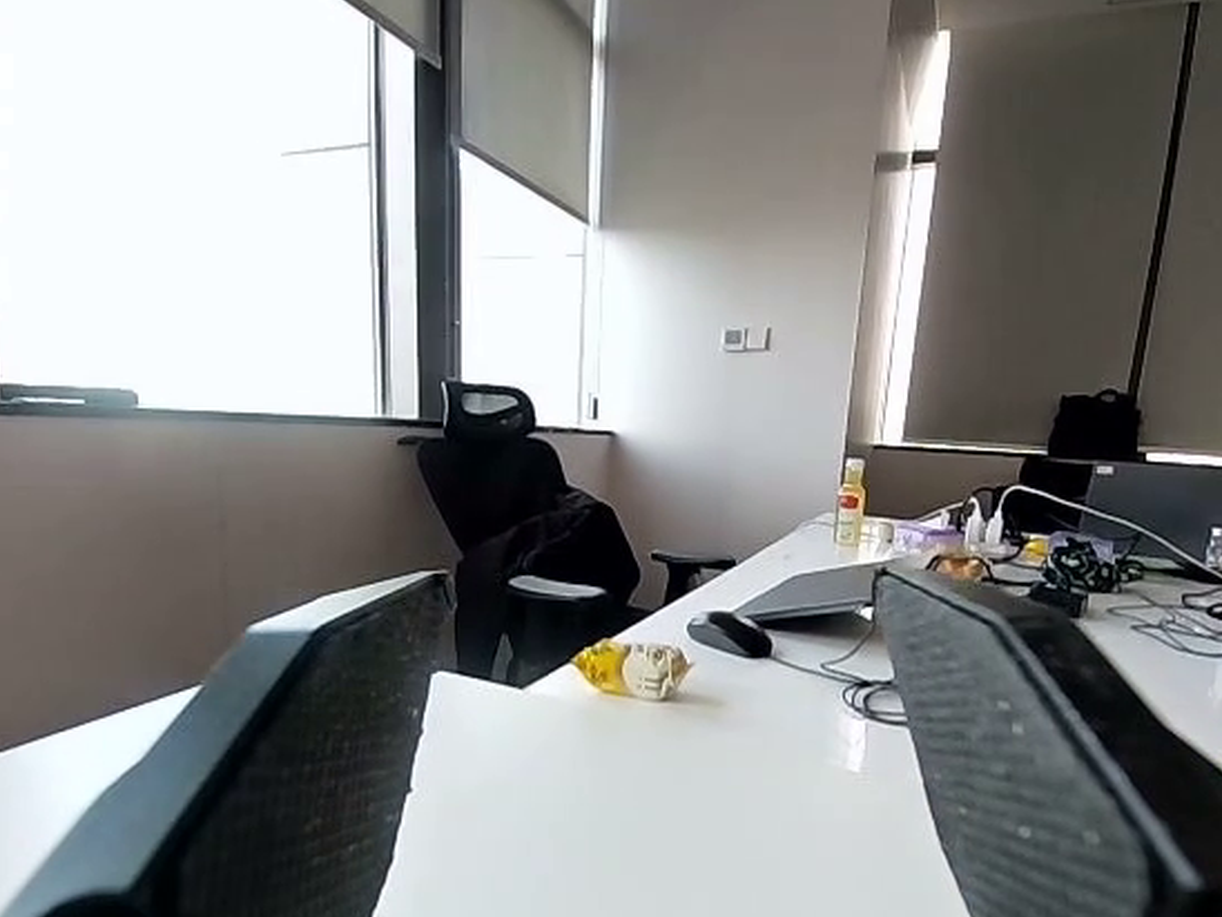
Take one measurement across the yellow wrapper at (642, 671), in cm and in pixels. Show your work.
Physical size ≈ 9.7 cm
Edges: (575, 665), (684, 675)
Size in pixels = sqrt((684 - 575)^2 + (675 - 665)^2) = 109 px
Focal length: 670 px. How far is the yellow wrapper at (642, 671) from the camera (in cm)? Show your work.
Depth = focal length * physical size / size in pixels = 670 * 9.7 / 109 = 59.6 cm
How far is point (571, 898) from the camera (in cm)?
34.9
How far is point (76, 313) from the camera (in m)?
1.12
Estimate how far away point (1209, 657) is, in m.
0.85
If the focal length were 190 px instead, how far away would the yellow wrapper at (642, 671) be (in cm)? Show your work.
Depth = focal length * physical size / size in pixels = 190 * 9.7 / 109 = 16.9 cm
